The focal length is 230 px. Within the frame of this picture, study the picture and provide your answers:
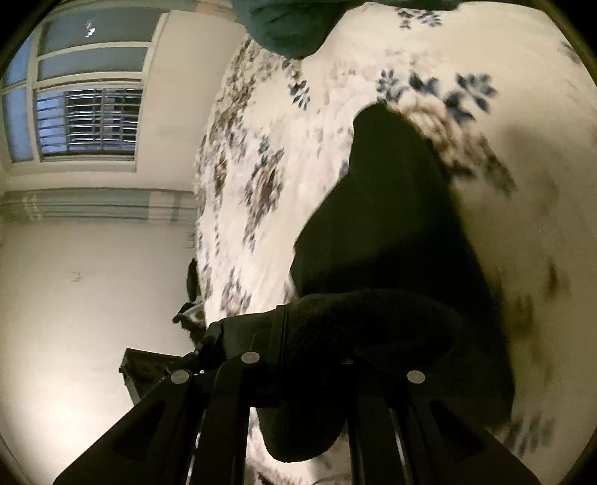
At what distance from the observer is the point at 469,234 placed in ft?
0.53

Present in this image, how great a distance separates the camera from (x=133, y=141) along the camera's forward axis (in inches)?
54.46

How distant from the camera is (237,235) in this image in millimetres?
601

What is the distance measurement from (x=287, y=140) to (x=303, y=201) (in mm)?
144

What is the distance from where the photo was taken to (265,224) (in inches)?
18.35

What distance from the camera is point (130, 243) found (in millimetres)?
1806

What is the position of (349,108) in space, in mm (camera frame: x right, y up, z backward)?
(74, 204, -277)

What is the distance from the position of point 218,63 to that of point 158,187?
4.046 ft

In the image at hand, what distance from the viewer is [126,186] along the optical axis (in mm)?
1601

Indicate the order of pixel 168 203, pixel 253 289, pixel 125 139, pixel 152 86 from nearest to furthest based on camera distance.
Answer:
pixel 253 289, pixel 152 86, pixel 125 139, pixel 168 203

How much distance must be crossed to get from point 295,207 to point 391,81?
0.823ft

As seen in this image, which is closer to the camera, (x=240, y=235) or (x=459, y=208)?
(x=459, y=208)

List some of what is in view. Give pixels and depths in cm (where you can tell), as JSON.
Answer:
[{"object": "teal cloth", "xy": [291, 22]}, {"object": "floral bedspread", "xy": [269, 130], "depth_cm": 46.7}, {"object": "barred window", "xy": [89, 123]}]

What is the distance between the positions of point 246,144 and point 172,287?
1.74m

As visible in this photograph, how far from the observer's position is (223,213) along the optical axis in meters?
0.71

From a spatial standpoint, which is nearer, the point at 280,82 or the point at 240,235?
the point at 280,82

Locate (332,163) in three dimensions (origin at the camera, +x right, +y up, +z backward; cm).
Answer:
(5.0, 12.7, -31.0)

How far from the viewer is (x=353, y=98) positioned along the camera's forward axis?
0.27 metres
